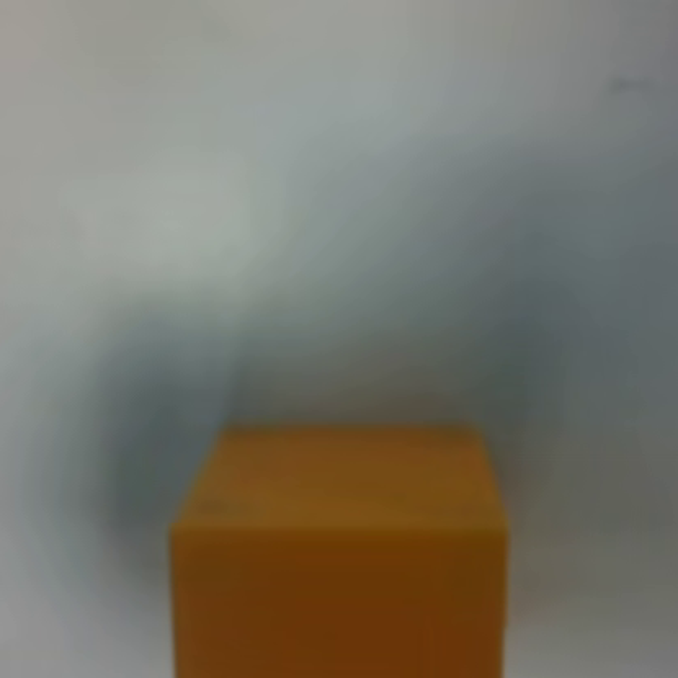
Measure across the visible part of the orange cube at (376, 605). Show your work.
Physical size ≈ 3.9 cm
Edge pixels: (172, 605), (507, 605)
Size in the image = 507 - 172 = 335 px
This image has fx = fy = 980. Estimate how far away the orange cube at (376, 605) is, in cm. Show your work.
Depth = focal length * physical size / size in the image = 980 * 3.9 / 335 = 11.4 cm
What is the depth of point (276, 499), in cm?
12.3
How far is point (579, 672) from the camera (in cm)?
15.4
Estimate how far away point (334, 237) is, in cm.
14.3
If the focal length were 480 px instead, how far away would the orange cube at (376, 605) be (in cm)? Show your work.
Depth = focal length * physical size / size in the image = 480 * 3.9 / 335 = 5.6 cm
